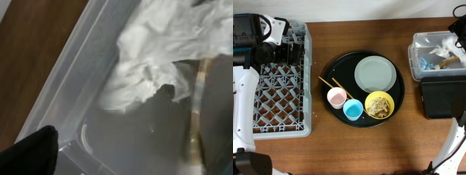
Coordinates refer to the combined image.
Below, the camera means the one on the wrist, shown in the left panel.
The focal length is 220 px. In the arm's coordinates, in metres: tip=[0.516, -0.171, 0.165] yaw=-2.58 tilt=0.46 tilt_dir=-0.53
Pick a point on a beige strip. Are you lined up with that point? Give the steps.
Beige strip: at (197, 113)
Where the gripper would land: (175, 87)
Error right in the image ≈ 0.025 m
Error up in the image ≈ -0.028 m
Image right, in the arm's axes = (cos(yaw), sin(yaw)) = (cos(-2.58), sin(-2.58)) = (-0.846, -0.533)
Image up, in the arm's axes = (-sin(yaw), cos(yaw)) = (0.533, -0.846)
Move = error right · image right + error up · image up = 0.025 · (-0.846, -0.533) + (-0.028) · (0.533, -0.846) = (-0.036, 0.010) m
Target = tip + move = (0.516, -0.171) + (-0.036, 0.010) = (0.480, -0.161) m
Distance to move = √((-0.036)² + 0.010²) = 0.037 m
Lined up (within 0.02 m)? 0.037 ≥ 0.02, so no
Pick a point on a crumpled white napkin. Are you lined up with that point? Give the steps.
Crumpled white napkin: at (187, 25)
Where the gripper would land: (175, 87)
Error right in the image ≈ 0.013 m
Error up in the image ≈ 0.065 m
Image right, in the arm's axes = (cos(yaw), sin(yaw)) = (cos(-2.58), sin(-2.58)) = (-0.846, -0.533)
Image up, in the arm's axes = (-sin(yaw), cos(yaw)) = (0.533, -0.846)
Move = error right · image right + error up · image up = 0.013 · (-0.846, -0.533) + 0.065 · (0.533, -0.846) = (0.024, -0.062) m
Target = tip + move = (0.516, -0.171) + (0.024, -0.062) = (0.540, -0.233) m
Distance to move = √(0.024² + (-0.062)²) = 0.066 m
Lined up (within 0.02 m)? 0.066 ≥ 0.02, so no
